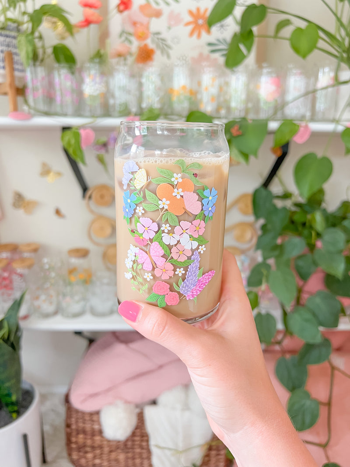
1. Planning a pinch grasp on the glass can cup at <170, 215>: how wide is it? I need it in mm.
73
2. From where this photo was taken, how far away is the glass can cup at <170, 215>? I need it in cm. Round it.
31
